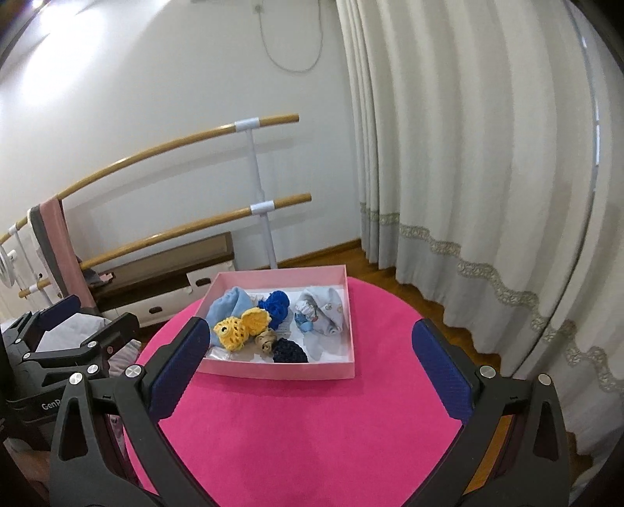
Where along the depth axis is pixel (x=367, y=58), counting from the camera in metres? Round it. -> The photo places pixel (x=367, y=58) at a depth of 1.00 meters.
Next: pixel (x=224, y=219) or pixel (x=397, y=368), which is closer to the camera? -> For pixel (x=224, y=219) versus pixel (x=397, y=368), closer to the camera is pixel (x=397, y=368).
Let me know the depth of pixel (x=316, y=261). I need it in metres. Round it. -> The depth at pixel (x=316, y=261) is 1.93 meters.
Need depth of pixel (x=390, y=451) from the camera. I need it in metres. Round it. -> In camera coordinates, pixel (x=390, y=451) has a depth of 0.21 meters.
